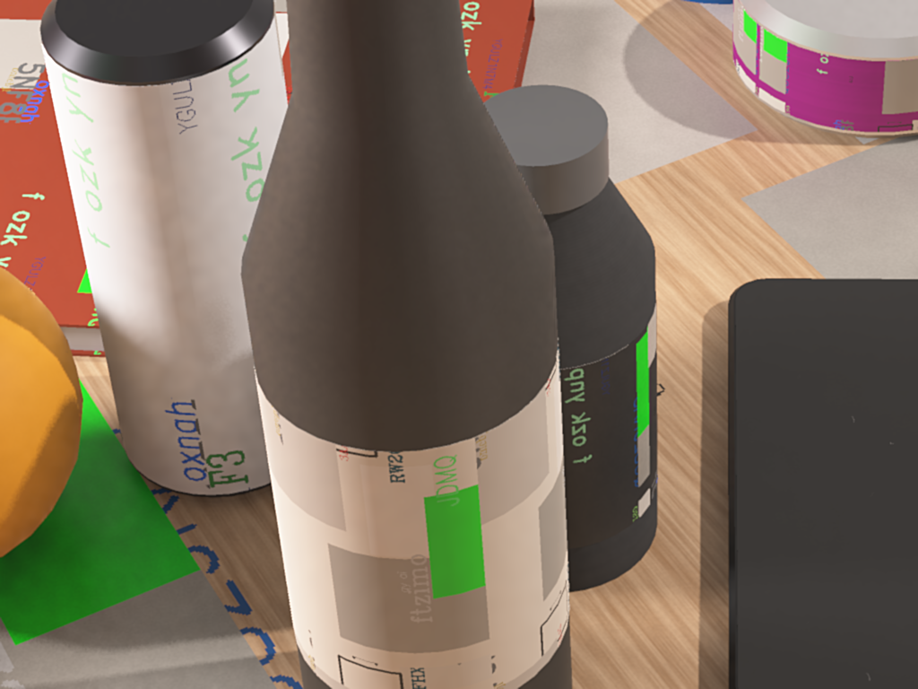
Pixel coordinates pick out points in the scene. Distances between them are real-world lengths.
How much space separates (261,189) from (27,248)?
14.3 centimetres

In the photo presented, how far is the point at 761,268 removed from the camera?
67.2 cm

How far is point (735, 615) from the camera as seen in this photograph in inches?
22.19

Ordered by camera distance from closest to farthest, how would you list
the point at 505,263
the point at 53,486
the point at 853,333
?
1. the point at 505,263
2. the point at 53,486
3. the point at 853,333

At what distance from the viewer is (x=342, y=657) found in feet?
1.65

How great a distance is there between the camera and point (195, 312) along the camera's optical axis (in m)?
0.57

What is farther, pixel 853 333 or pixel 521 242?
pixel 853 333

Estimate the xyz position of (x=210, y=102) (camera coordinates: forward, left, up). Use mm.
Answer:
(535, 55, 53)

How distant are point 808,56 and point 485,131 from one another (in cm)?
28.0

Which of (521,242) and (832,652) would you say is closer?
(521,242)

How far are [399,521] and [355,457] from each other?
0.058 ft

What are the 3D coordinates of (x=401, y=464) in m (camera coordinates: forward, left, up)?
(0.458, 0.011, -0.023)

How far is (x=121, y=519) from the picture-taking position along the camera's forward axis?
611mm

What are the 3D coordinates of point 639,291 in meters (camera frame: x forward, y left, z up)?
(0.536, -0.040, 0.012)

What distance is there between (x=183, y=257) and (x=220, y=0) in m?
0.06

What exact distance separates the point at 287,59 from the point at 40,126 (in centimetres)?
7.8

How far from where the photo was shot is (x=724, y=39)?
2.487 ft

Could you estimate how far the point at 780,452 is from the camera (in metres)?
0.60

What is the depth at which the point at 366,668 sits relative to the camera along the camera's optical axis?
499mm

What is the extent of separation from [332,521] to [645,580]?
5.22 inches

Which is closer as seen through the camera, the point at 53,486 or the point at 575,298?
the point at 575,298

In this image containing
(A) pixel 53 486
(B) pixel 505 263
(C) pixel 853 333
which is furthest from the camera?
(C) pixel 853 333

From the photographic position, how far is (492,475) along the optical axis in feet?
1.53
